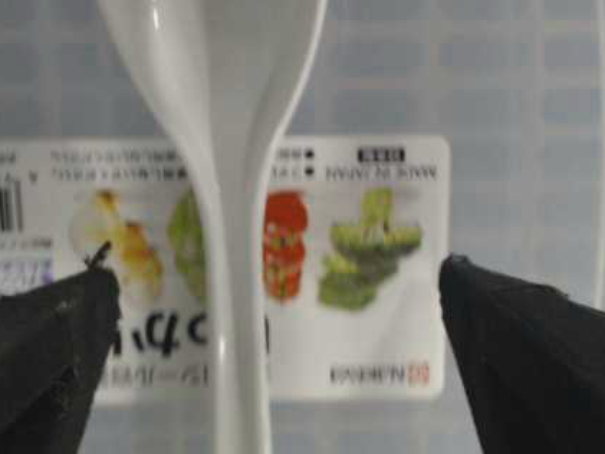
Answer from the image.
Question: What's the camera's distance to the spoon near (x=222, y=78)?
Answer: About 0.169 metres

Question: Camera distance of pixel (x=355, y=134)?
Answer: About 0.178 metres

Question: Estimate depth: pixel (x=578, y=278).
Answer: About 0.186 metres

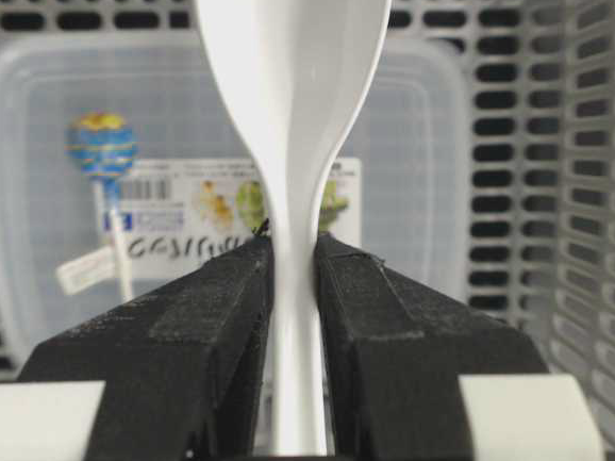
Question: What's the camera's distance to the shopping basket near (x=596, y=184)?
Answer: About 0.342 metres

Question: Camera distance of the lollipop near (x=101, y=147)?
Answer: About 0.267 metres

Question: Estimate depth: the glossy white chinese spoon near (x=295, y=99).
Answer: About 0.168 metres

